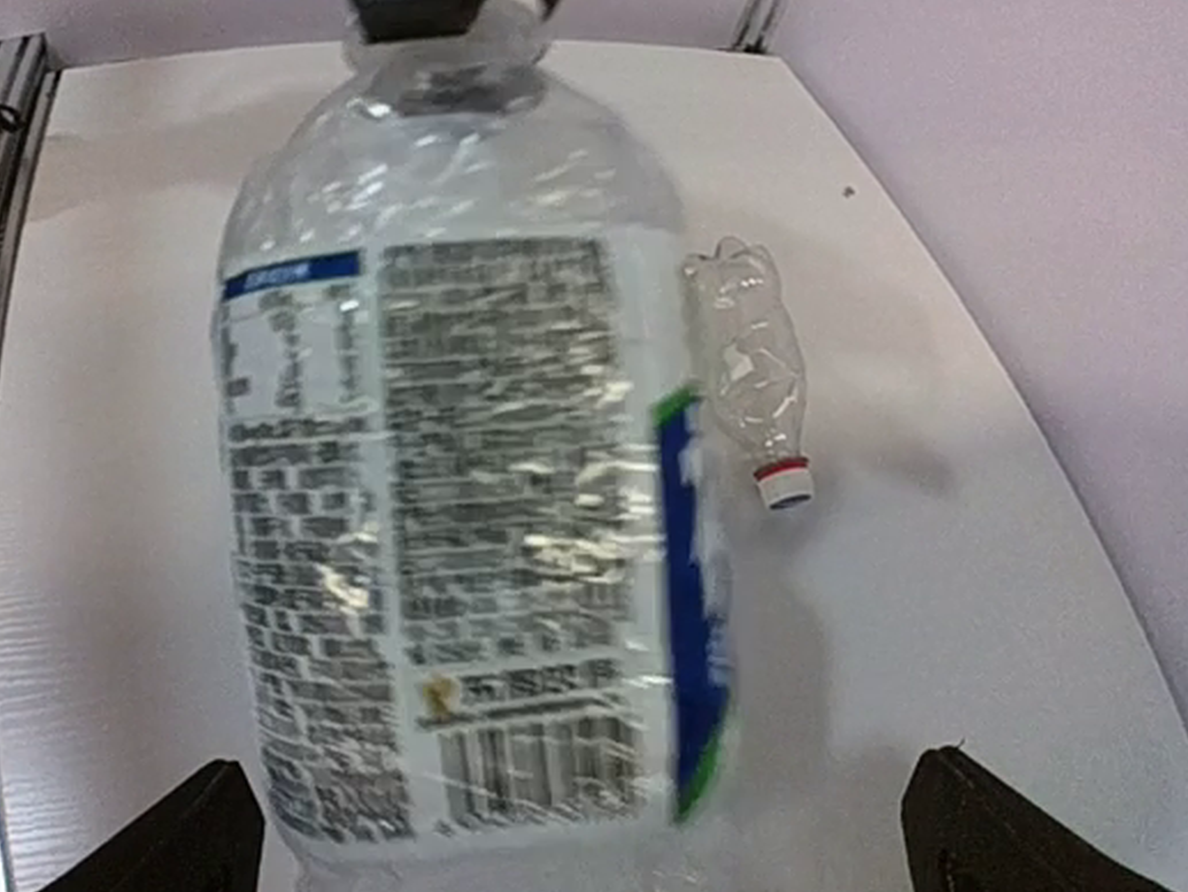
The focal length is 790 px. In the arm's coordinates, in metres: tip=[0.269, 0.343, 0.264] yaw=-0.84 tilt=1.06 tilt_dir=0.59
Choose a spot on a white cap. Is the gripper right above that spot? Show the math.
White cap: pixel (787, 486)
Going straight down, the gripper lands at: (583, 813)
Gap right in the image ≈ 0.173 m
Gap up in the image ≈ 0.193 m
Image right, in the arm's axes = (cos(yaw), sin(yaw)) = (cos(-0.84), sin(-0.84)) = (0.667, -0.745)
Image up, in the arm's axes = (-sin(yaw), cos(yaw)) = (0.745, 0.667)
Move = gap right × image right + gap up × image up = 0.173 × (0.667, -0.745) + 0.193 × (0.745, 0.667) = (0.259, 0.000) m
Target = tip + move = (0.269, 0.343) + (0.259, 0.000) = (0.528, 0.343) m
Length of the move = √(0.259² + 0.000²) = 0.259 m
Lined up (within 0.02 m)? 0.259 ≥ 0.02, so no
